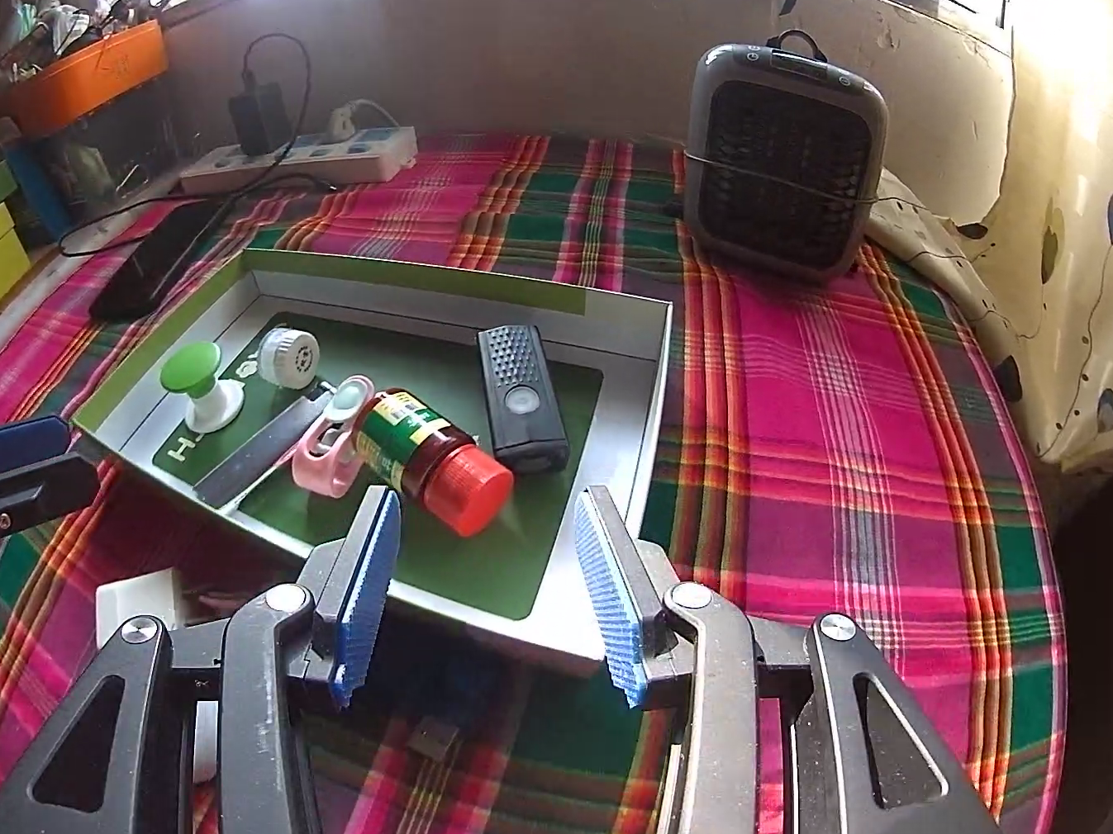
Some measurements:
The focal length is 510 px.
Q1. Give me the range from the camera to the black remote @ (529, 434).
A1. 17.7 cm

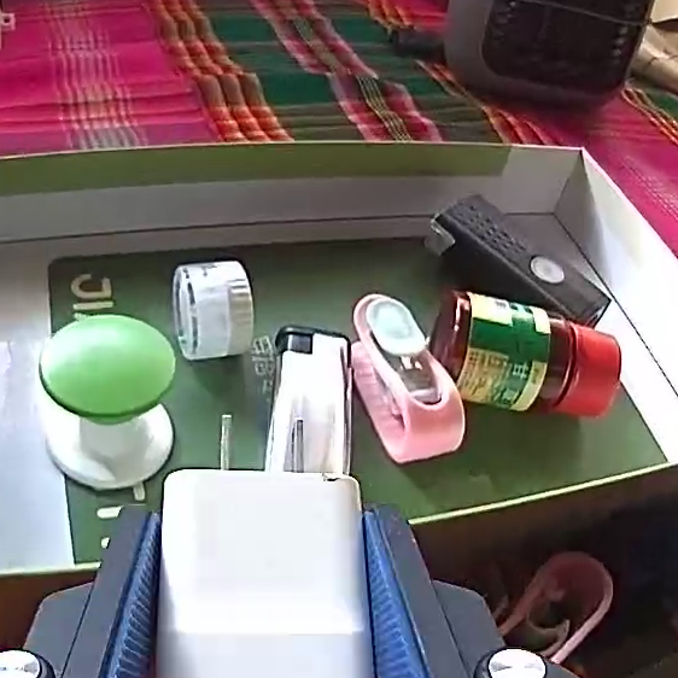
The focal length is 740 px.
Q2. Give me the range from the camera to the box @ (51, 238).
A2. 25.1 cm

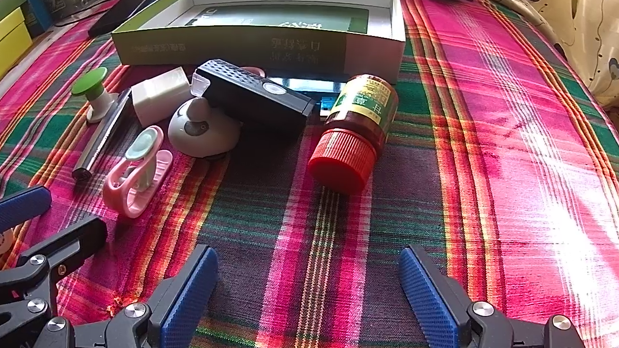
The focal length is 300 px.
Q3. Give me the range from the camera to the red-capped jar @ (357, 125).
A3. 13.0 cm

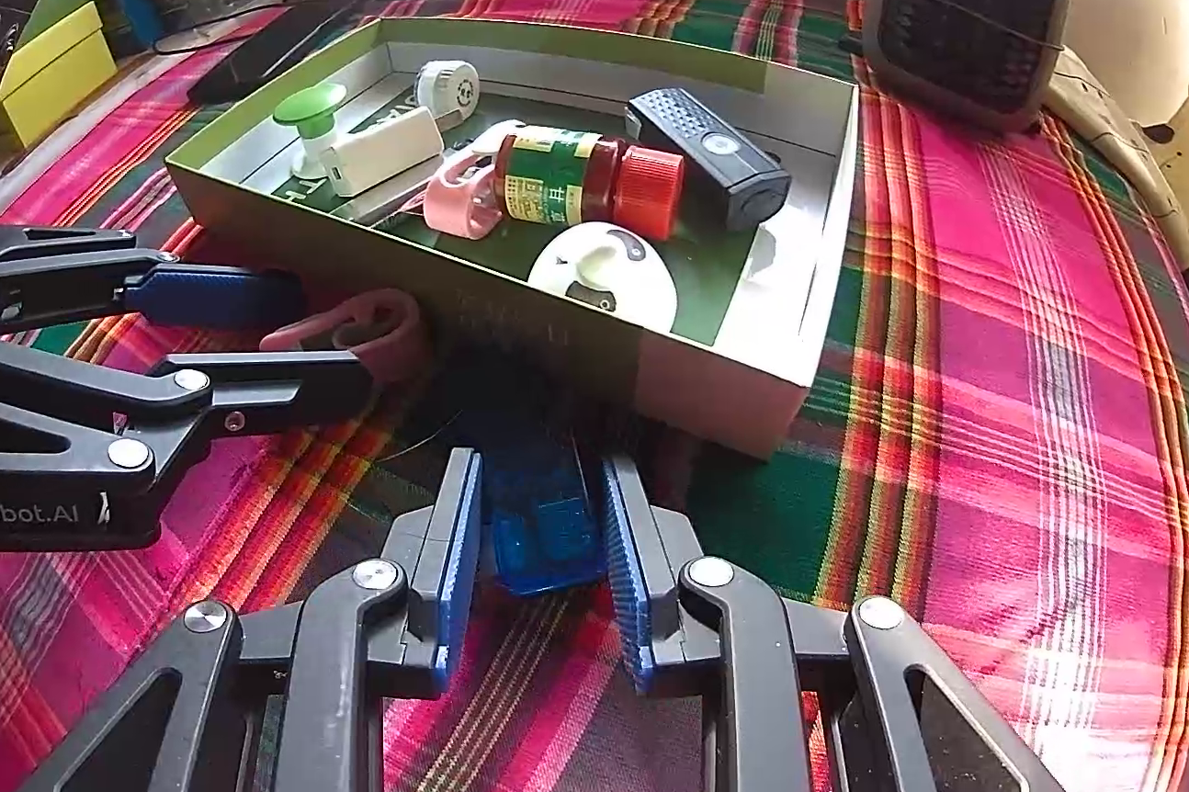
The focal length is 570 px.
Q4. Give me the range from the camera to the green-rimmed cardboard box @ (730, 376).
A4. 11.3 cm

